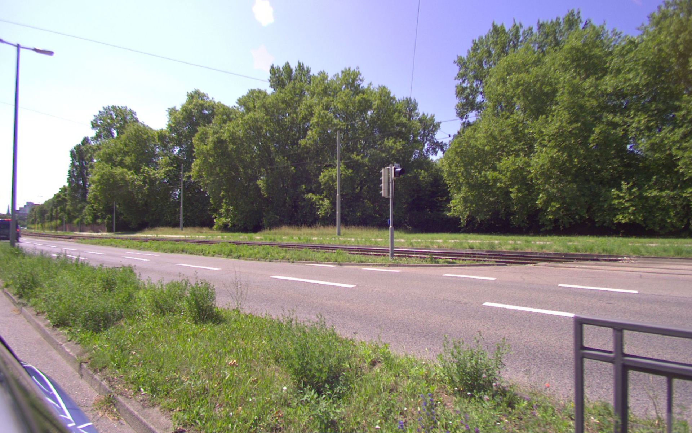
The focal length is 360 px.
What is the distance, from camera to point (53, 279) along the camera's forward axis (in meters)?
7.52

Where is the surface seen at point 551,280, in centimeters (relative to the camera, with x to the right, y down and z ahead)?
(544, 164, 929)

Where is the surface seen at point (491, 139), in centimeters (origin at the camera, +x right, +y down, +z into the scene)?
(1573, -774, 3761)

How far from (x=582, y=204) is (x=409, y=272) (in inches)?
1108

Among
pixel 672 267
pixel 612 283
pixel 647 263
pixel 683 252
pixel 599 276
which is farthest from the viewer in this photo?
pixel 683 252

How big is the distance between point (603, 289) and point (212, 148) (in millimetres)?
46987

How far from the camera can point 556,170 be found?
106ft

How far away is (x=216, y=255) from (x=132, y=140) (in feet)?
182

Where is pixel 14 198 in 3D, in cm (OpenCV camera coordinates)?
(-1318, -65, 1452)

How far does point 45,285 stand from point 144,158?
62.7m

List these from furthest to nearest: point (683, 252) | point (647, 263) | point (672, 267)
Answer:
point (683, 252) > point (647, 263) > point (672, 267)

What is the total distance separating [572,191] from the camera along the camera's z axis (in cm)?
3228

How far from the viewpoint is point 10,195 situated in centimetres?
1433

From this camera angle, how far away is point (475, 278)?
9921 millimetres

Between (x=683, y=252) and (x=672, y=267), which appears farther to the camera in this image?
(x=683, y=252)

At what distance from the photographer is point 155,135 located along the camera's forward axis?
65.2m

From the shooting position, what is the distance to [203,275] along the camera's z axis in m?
11.4

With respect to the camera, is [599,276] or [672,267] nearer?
[599,276]

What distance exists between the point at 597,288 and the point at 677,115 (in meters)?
31.7

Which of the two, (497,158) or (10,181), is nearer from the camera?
(10,181)

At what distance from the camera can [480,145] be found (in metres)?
38.9

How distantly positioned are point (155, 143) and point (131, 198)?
435 inches

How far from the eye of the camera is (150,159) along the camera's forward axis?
212ft
